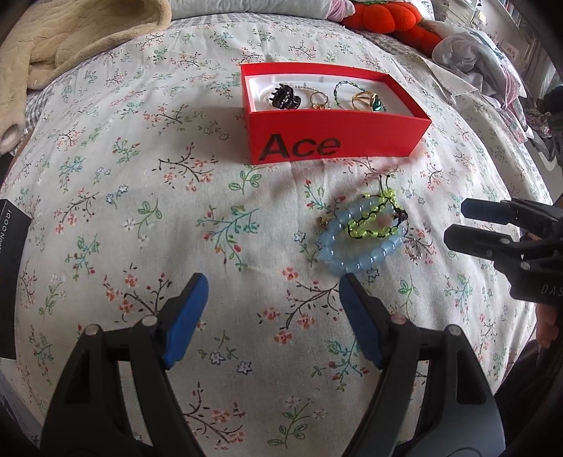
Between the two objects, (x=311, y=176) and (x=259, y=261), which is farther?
(x=311, y=176)

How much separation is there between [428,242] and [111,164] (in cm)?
31.3

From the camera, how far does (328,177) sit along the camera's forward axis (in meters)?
0.17

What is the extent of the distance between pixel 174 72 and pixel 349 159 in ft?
1.06

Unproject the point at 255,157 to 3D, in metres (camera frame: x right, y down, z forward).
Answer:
(-0.014, -0.054, 0.176)

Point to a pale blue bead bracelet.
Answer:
(355, 262)

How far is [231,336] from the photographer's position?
119 mm

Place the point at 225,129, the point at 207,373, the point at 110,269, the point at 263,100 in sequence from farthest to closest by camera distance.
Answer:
1. the point at 225,129
2. the point at 263,100
3. the point at 110,269
4. the point at 207,373

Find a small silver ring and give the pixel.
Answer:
[415, 250]

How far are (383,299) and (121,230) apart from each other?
20.4 cm

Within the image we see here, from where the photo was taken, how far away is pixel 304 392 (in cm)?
10.3

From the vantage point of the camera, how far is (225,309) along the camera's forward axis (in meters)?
0.13

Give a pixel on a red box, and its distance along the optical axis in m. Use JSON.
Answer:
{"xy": [334, 135], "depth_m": 0.165}

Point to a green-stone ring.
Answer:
(369, 101)

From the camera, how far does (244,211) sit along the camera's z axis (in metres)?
0.16

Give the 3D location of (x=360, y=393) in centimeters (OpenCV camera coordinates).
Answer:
(6.0, 11.6, 10.2)

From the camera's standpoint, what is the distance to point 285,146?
0.17 metres

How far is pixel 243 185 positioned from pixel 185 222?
0.179ft

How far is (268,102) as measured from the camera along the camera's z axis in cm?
17.3

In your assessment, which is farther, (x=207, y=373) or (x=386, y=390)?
(x=207, y=373)

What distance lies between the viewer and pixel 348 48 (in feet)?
1.09

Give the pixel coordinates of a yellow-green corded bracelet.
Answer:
(372, 216)

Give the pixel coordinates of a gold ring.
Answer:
(319, 101)
